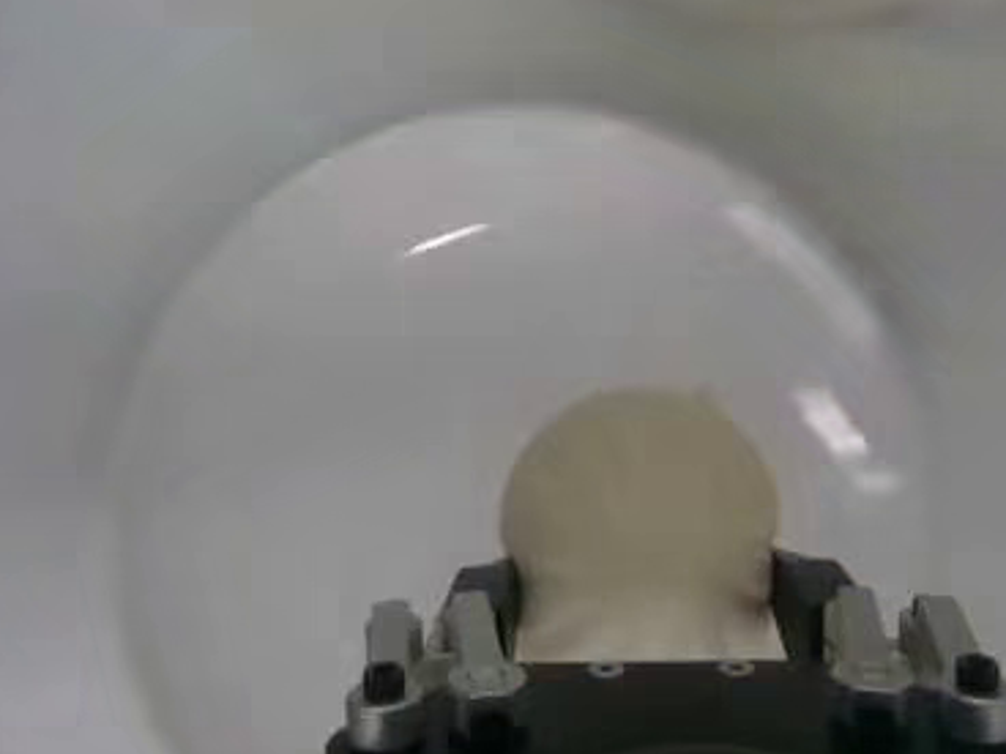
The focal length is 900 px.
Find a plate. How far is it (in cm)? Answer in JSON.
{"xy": [302, 402], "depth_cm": 34.0}
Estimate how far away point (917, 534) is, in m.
0.376
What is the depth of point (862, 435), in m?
0.375
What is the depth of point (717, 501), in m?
0.230
